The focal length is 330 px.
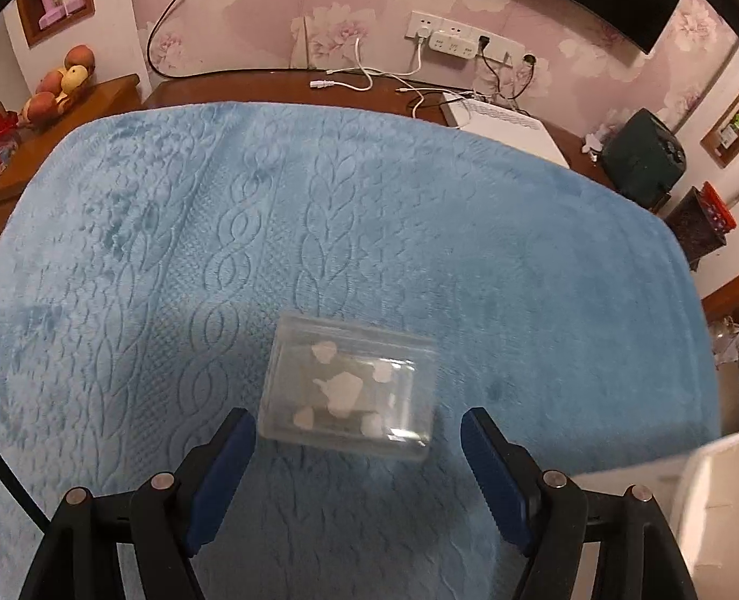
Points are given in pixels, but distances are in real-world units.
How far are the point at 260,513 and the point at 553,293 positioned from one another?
0.625ft

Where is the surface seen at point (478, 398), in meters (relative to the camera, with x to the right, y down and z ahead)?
(0.051, 0.044, 0.142)

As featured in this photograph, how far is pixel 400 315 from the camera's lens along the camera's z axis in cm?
15.3

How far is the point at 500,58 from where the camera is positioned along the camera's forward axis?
2.343ft

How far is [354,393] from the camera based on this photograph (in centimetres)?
13.4

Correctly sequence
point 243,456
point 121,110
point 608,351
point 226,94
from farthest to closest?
point 226,94, point 121,110, point 608,351, point 243,456

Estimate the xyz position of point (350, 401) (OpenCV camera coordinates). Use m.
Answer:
(-0.008, 0.042, 0.133)

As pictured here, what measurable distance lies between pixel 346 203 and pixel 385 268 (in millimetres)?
45

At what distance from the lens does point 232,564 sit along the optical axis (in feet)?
0.31

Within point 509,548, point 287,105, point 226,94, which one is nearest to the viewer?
point 509,548

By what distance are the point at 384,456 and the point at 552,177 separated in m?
0.24

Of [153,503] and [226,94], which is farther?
[226,94]

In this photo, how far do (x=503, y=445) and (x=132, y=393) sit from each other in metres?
0.15

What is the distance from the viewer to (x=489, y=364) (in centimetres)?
15.0

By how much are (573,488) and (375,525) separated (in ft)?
0.27

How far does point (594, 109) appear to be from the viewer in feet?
2.63

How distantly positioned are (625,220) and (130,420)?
0.39 m

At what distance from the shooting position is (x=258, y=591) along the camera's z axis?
9.0 cm

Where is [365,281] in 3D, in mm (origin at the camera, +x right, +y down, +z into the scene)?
(-2, -9, 157)

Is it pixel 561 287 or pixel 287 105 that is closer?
pixel 561 287

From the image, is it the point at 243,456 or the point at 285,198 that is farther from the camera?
the point at 285,198

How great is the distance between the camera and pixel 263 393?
0.419 ft

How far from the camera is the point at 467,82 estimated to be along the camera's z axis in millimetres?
803
